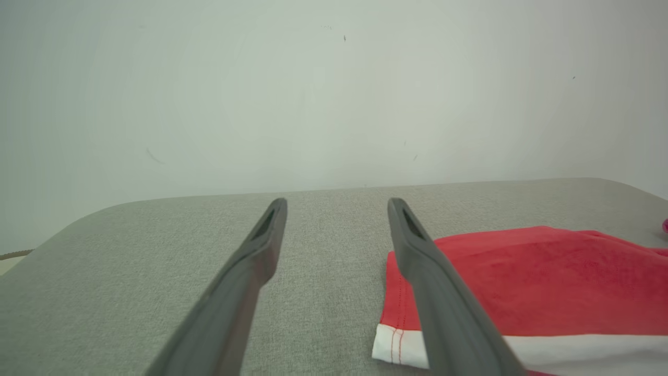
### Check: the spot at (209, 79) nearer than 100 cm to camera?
yes

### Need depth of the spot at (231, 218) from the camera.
approx. 32.6 cm

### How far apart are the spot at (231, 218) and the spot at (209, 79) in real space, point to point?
approx. 29.0 cm

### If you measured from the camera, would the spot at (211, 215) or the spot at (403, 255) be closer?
the spot at (403, 255)

